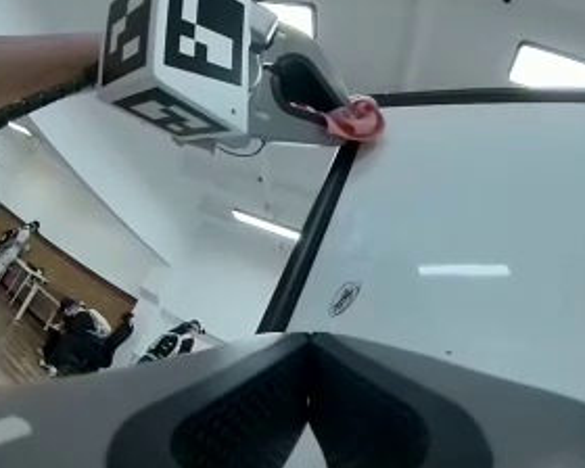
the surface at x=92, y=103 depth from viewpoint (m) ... 2.85
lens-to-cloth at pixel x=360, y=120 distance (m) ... 0.25
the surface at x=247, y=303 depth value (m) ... 4.75
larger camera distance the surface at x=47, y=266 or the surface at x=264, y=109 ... surface at x=47, y=266
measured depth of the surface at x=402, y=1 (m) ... 1.74
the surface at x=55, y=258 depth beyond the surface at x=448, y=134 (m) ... 5.12
